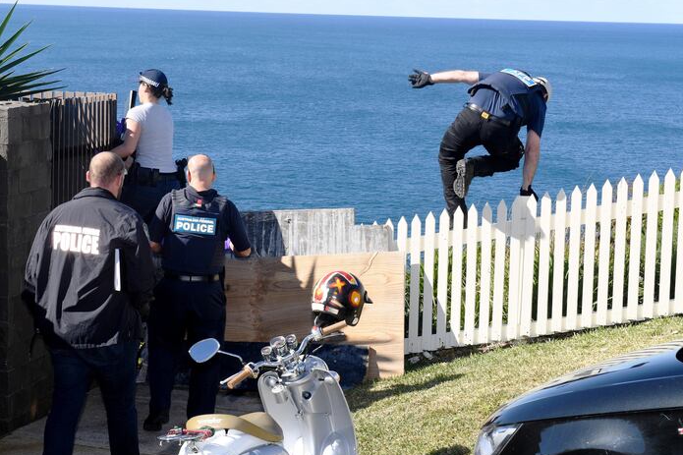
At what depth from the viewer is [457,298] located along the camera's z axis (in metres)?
16.3

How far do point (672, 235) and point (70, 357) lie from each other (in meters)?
8.13

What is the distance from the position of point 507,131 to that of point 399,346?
2627 mm

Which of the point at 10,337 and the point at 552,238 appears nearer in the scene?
the point at 10,337

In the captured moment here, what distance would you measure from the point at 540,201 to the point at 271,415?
721 cm

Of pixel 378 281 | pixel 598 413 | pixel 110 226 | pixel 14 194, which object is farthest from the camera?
pixel 378 281

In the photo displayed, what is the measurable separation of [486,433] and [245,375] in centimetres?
117

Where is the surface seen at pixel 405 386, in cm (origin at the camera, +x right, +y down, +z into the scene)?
(49, 122, 1463)

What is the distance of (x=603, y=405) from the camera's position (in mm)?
8045

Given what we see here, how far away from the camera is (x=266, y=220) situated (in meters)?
16.4

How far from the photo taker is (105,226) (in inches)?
392

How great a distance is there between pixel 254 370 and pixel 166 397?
14.7 ft

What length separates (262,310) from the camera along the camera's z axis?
49.7 feet

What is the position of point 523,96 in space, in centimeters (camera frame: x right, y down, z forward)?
(160, -115, 1680)

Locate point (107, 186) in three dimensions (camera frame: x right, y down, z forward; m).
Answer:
(-1.26, -0.22, 10.29)

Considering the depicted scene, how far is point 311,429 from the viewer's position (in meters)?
9.27

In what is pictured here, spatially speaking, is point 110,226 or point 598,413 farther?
point 110,226

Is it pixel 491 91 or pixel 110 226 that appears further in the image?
pixel 491 91

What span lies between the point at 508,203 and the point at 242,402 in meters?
62.2

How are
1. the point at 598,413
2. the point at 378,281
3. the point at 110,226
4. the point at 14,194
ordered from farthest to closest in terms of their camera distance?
the point at 378,281
the point at 14,194
the point at 110,226
the point at 598,413

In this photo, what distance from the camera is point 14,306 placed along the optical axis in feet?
41.4

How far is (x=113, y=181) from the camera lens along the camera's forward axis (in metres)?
10.3

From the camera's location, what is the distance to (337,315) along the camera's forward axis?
9.33 metres
